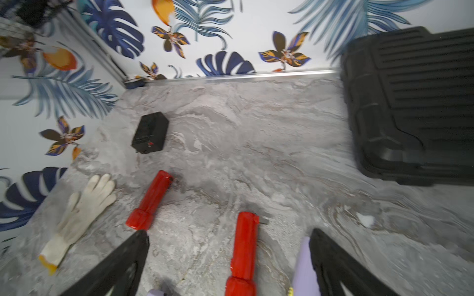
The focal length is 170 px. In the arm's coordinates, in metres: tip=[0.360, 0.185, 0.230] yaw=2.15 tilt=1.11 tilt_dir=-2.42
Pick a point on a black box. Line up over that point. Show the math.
Black box: at (150, 134)
Going straight down, the gripper lands at: (269, 261)
Offset right in the image ≈ -0.269 m
Offset up in the image ≈ 0.264 m
Image right, in the arm's axes = (cos(yaw), sin(yaw)) = (cos(2.15), sin(2.15)) = (-0.547, 0.837)
Image up, in the arm's axes = (-sin(yaw), cos(yaw)) = (-0.837, -0.547)
Move = offset right × image right + offset up × image up = -0.269 × (-0.547, 0.837) + 0.264 × (-0.837, -0.547) = (-0.074, -0.370) m
New position = tip + move = (0.360, 0.185) + (-0.074, -0.370) = (0.286, -0.185) m
Distance to move = √((-0.074)² + (-0.370)²) = 0.377 m
Lined up before moving (within 0.02 m)? 0.377 ≥ 0.02, so no
